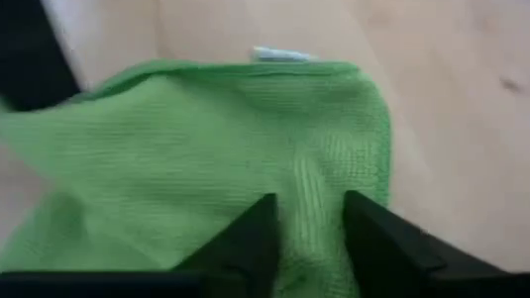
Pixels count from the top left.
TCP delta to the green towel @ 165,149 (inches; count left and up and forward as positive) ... (2, 1, 0)
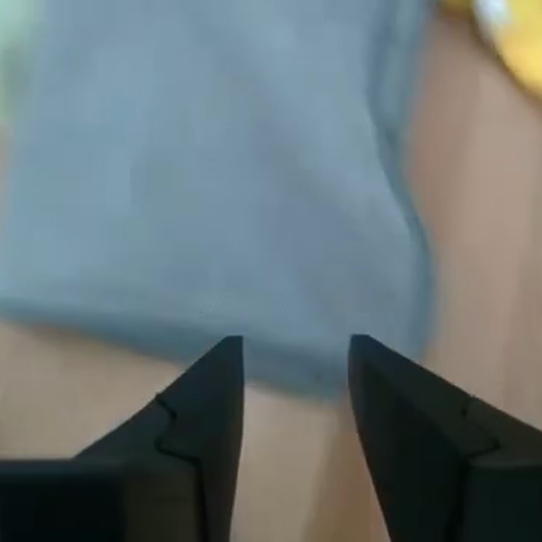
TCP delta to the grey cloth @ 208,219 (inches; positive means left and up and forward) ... (1, 1, 3)
